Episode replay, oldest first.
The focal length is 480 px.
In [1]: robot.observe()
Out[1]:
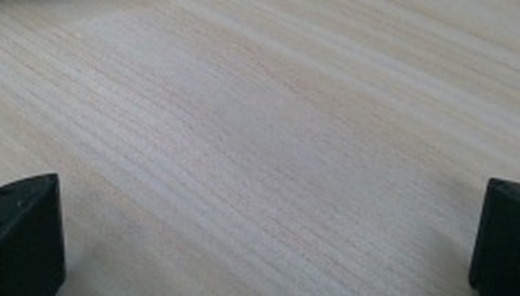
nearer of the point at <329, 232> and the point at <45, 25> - the point at <329, 232>
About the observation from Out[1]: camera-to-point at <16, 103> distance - 12.0 cm
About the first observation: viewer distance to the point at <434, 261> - 10.8 cm
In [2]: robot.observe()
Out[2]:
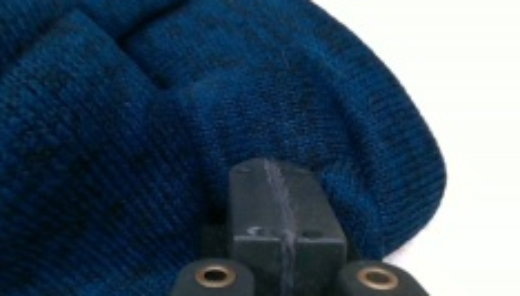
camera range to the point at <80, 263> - 9.8 cm
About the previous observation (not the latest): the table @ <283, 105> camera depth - 12.5 cm
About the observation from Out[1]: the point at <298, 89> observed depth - 12.8 cm
